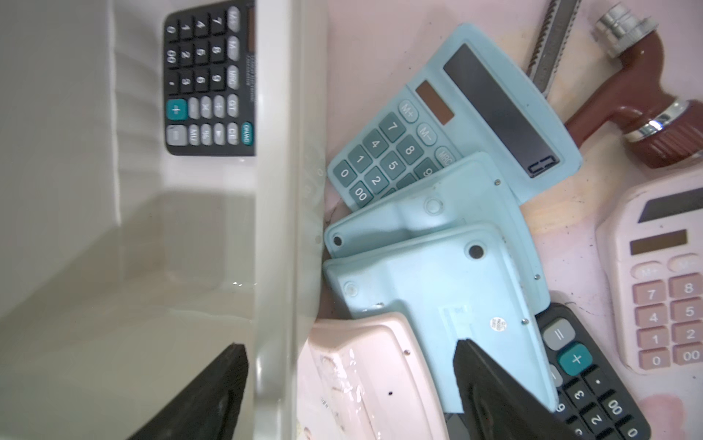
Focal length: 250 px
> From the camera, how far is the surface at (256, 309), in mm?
86 millimeters.
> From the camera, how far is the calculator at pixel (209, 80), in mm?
213 millimeters.
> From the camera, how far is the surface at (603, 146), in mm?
190 millimeters.
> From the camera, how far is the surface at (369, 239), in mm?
191 millimeters.
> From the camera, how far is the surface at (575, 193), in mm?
196 millimeters.
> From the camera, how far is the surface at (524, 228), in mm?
174 millimeters.
